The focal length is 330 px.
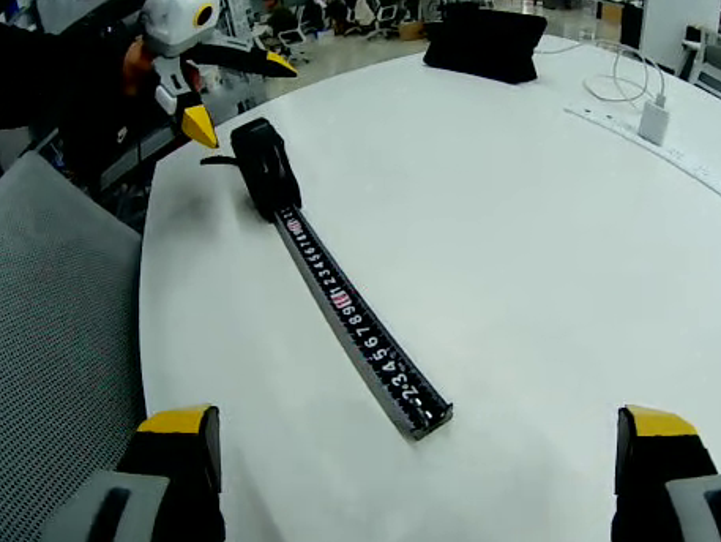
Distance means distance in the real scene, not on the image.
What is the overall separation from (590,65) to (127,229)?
36.35 inches

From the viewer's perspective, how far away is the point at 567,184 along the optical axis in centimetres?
26.5

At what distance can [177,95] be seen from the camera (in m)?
0.26

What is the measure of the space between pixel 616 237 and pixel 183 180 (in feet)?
1.77

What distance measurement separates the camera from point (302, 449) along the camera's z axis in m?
0.17

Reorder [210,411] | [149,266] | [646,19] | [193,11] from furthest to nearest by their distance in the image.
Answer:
[646,19] → [149,266] → [193,11] → [210,411]

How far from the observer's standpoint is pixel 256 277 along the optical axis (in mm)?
269

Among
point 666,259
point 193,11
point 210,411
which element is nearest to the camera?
point 210,411

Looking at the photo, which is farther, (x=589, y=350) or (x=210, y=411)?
(x=589, y=350)

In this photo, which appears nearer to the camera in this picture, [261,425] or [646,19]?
[261,425]

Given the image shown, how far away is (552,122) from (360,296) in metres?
0.35

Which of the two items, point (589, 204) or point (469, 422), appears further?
point (589, 204)

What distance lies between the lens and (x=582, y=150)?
0.30 m

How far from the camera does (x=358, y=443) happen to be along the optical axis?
0.17m

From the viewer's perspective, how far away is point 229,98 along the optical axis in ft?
3.17

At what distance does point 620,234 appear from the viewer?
0.697 feet

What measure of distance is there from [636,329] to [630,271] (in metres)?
0.05

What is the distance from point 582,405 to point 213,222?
1.209ft

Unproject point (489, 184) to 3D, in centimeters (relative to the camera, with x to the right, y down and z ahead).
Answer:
(11.8, -8.0, 28.6)

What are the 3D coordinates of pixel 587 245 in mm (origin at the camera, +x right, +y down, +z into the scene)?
(173, -18, 215)

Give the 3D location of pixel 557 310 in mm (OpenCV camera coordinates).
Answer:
(126, 27, 189)

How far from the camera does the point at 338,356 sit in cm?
20.6

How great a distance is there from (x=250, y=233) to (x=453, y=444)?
0.833 feet
